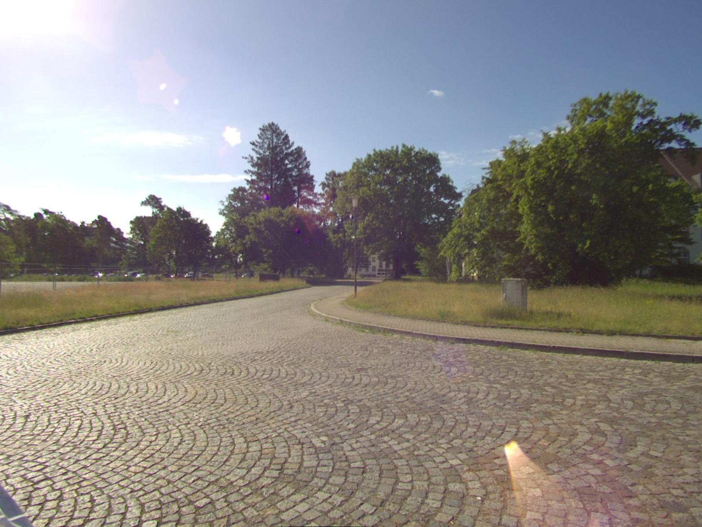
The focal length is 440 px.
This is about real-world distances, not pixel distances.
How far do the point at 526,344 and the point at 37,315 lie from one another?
15481 millimetres

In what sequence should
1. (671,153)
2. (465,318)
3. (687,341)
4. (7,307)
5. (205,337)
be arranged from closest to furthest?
(687,341) < (205,337) < (465,318) < (7,307) < (671,153)

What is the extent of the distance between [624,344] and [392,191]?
49127mm

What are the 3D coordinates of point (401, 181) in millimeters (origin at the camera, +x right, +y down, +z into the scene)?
(6623, -10581, 58611)

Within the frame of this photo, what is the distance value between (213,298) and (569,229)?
22787mm

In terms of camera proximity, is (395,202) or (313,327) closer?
(313,327)

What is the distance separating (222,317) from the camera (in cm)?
1677

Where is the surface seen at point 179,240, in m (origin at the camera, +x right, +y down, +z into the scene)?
(-26.52, -3.53, 66.19)

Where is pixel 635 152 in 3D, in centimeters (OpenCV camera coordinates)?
(1991, -760, 3185)

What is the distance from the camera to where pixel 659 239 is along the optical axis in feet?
78.6

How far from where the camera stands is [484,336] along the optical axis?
1074 centimetres

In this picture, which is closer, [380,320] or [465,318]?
[465,318]

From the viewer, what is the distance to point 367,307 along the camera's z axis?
58.0 ft

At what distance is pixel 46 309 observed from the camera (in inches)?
648

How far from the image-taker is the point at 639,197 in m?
25.3

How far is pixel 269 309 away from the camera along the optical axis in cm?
2078

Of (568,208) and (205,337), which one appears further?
(568,208)

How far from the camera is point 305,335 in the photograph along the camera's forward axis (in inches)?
463

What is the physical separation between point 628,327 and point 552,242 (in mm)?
20086

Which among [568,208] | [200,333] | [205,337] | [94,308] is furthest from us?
[568,208]

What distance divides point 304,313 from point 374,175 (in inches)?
1762

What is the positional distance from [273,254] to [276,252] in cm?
153

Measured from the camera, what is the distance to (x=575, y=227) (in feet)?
92.0
